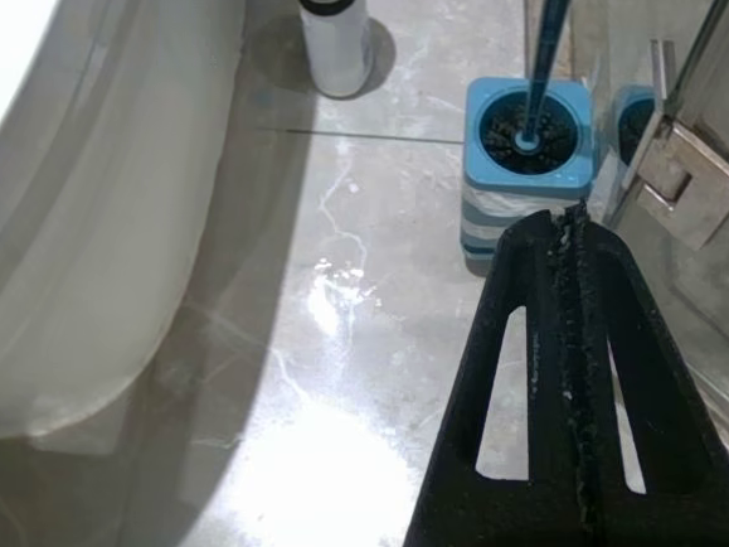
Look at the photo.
Q: How far from the camera would you say point (159, 282) is? Use cm. Digits only.
A: 73.8
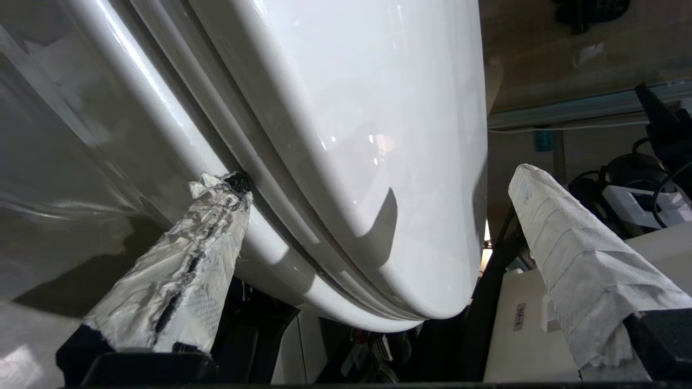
Q: How far from the camera would you say the lid near (378, 135) is? Use cm. Digits only.
A: 16.7
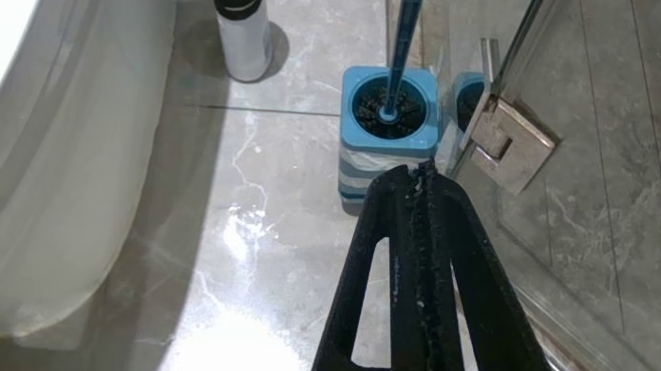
Q: How far from the camera would you say point (595, 25) is? Use cm. Digits only.
A: 36.7
